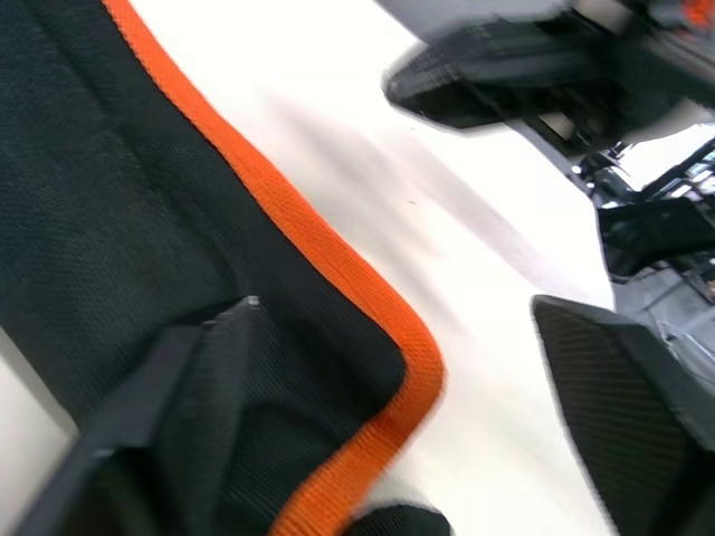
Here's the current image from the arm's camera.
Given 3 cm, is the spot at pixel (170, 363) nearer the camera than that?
no
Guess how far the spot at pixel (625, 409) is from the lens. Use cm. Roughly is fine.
about 6 cm
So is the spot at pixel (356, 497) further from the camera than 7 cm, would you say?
yes
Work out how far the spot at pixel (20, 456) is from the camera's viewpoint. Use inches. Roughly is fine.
about 3 in
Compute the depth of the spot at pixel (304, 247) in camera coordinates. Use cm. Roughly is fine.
about 12 cm
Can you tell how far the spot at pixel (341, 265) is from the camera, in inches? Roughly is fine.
about 5 in
